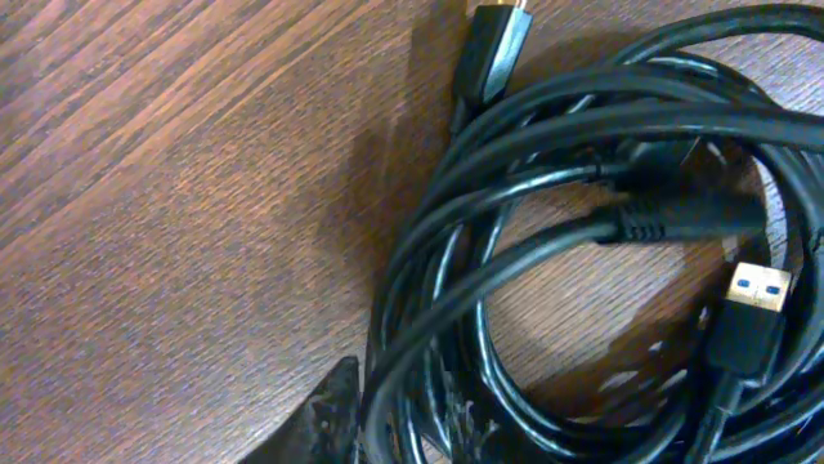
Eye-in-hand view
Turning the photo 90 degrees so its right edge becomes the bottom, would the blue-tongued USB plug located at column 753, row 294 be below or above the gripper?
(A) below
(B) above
A
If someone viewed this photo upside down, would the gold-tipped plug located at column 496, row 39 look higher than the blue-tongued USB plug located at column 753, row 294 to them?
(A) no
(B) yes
A
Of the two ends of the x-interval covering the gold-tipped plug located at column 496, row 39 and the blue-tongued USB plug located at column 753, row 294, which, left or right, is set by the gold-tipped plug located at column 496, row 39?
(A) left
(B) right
A
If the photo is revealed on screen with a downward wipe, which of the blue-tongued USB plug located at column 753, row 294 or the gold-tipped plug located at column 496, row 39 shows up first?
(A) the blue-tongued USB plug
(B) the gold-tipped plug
B
